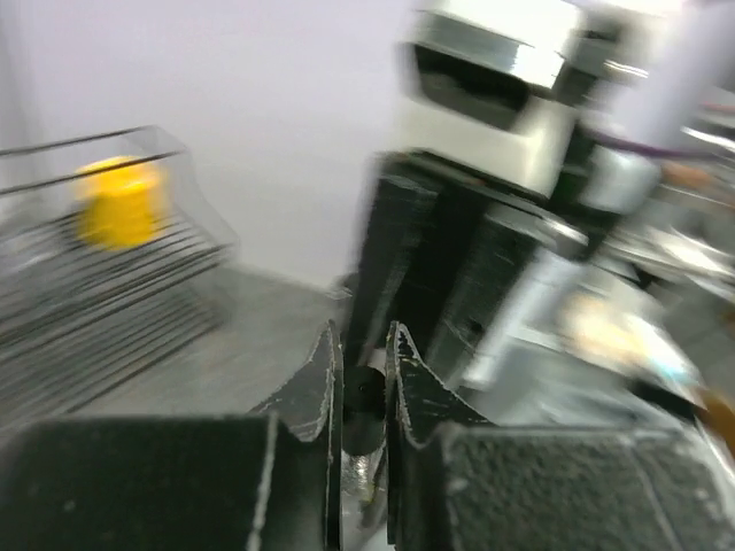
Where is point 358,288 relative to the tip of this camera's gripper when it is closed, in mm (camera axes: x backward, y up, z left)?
(-10, 15, 4)

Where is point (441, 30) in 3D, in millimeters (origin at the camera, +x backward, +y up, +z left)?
(-117, 65, -18)

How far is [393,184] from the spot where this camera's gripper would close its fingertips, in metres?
0.050

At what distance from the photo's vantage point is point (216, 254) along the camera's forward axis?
2.679ft

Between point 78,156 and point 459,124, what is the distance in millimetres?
759

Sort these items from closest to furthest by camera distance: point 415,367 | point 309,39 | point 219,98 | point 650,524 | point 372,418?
1. point 650,524
2. point 415,367
3. point 372,418
4. point 309,39
5. point 219,98

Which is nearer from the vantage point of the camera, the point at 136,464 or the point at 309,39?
the point at 136,464

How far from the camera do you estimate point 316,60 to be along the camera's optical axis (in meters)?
0.629

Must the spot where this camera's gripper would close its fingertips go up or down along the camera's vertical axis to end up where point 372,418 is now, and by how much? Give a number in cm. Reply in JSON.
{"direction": "down", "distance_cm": 2.2}

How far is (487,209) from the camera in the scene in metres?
0.152

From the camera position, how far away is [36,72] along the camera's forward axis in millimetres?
633

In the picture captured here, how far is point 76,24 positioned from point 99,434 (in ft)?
2.511

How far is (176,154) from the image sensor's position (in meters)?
0.710

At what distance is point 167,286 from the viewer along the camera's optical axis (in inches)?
29.85

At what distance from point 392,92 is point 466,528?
0.685m

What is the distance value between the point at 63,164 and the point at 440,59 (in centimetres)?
79.7

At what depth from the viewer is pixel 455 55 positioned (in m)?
0.117

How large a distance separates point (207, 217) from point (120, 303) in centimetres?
19.7

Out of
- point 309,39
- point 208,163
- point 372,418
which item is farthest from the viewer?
point 208,163

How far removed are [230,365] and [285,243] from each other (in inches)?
9.62

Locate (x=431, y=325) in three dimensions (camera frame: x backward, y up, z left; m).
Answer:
(-0.162, -0.017, -0.021)

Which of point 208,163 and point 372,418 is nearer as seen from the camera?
point 372,418

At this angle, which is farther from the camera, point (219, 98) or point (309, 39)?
point (219, 98)

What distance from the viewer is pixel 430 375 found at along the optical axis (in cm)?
10.0

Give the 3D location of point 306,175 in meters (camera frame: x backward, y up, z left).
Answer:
(-0.734, 0.167, 0.111)

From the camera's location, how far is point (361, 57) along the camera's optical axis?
0.628m

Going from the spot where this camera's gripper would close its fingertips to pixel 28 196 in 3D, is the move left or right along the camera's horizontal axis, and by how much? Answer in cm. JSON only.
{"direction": "left", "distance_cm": 41.0}
